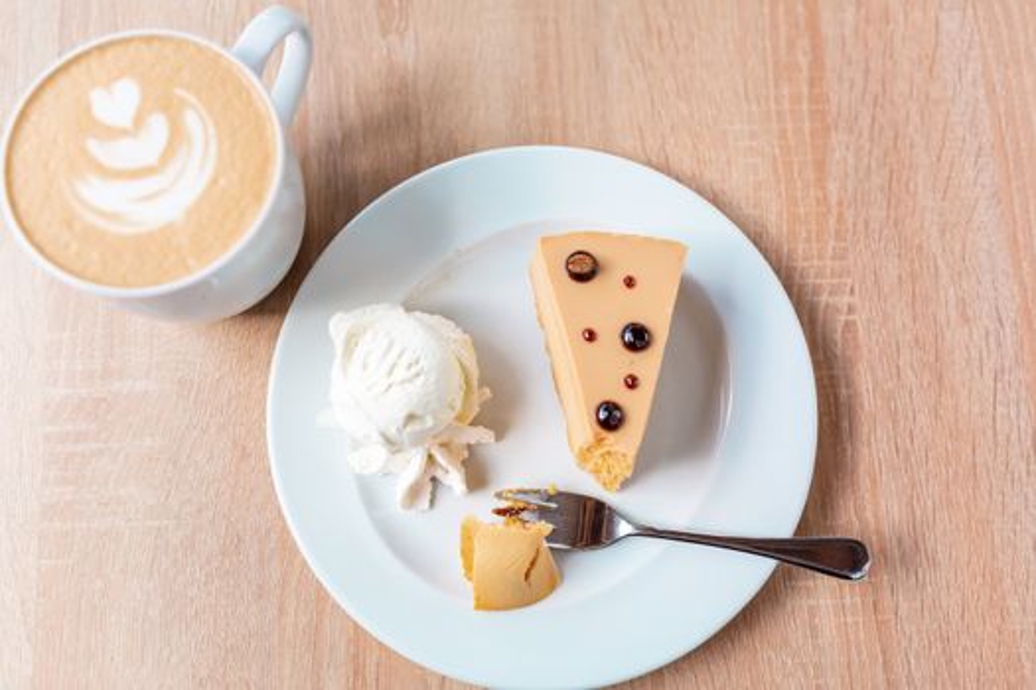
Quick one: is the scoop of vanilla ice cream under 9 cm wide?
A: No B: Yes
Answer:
B
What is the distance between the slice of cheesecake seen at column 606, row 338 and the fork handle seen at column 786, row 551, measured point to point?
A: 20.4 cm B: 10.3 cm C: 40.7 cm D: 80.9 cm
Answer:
B
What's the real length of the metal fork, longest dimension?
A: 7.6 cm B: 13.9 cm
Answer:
B
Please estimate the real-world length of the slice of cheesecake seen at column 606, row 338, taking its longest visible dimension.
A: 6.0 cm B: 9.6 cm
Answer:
B
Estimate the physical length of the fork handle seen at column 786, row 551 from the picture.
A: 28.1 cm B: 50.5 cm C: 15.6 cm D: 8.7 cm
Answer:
D
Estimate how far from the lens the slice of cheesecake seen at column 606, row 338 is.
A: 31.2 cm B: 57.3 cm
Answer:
B
